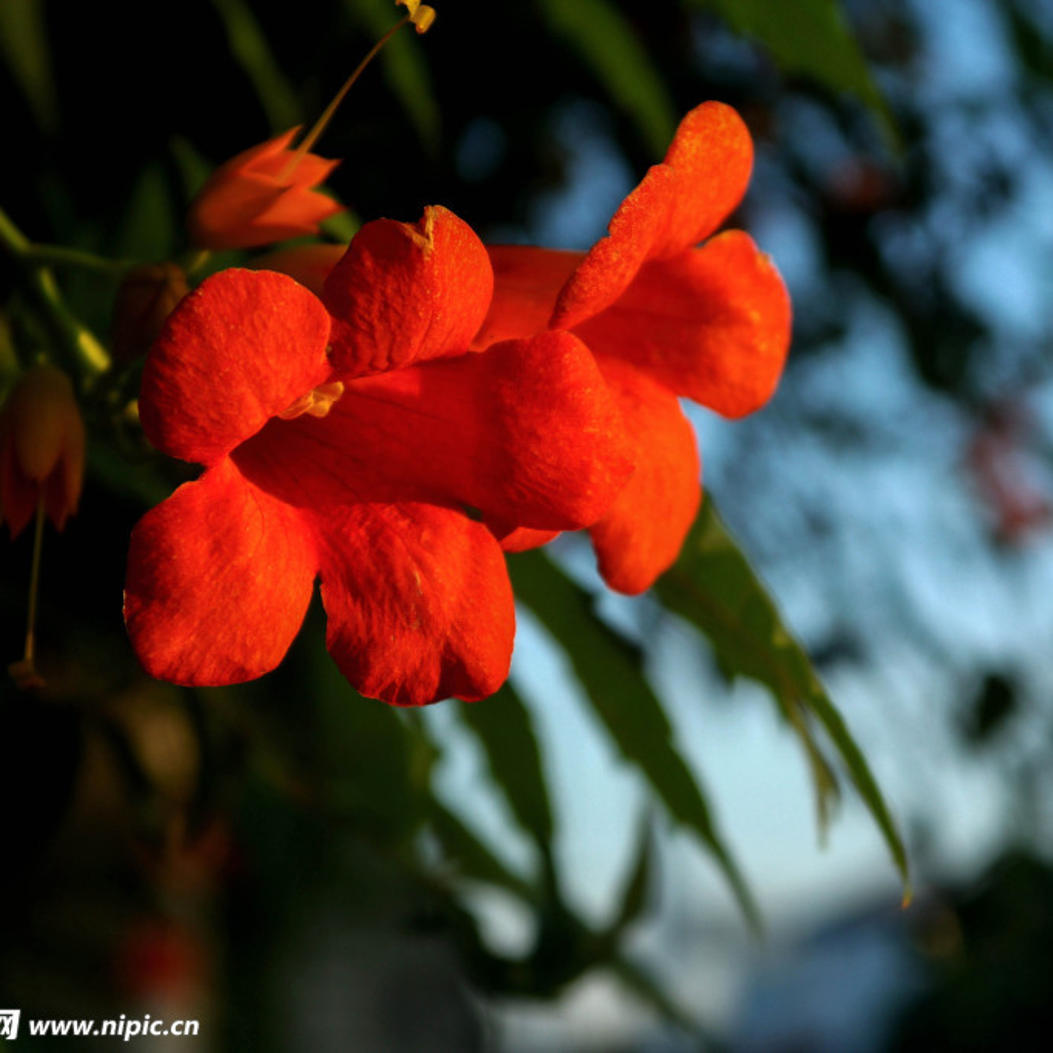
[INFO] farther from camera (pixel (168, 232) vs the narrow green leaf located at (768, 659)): Pixel (168, 232).
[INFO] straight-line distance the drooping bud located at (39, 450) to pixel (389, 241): 2.0 in.
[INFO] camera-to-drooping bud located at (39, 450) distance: 7.4 in.
